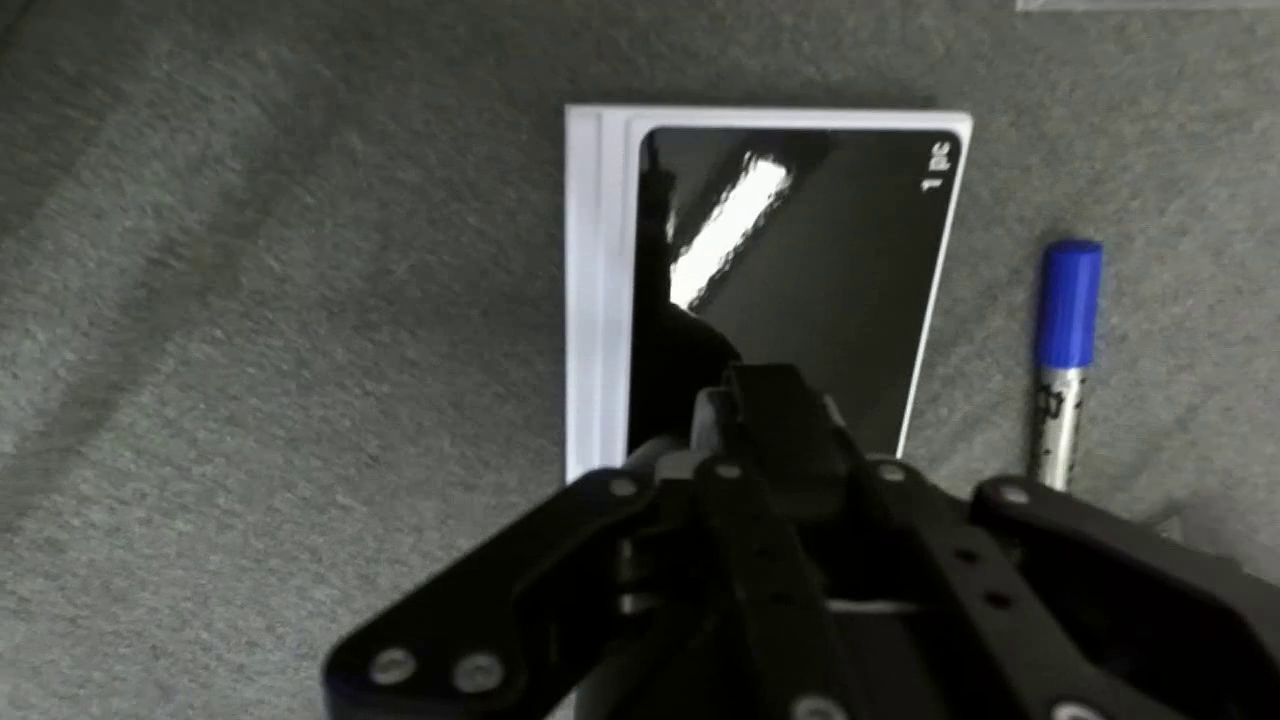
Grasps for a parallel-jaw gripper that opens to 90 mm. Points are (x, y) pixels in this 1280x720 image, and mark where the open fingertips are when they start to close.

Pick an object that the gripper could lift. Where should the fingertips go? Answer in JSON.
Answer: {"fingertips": [[977, 305], [1115, 368]]}

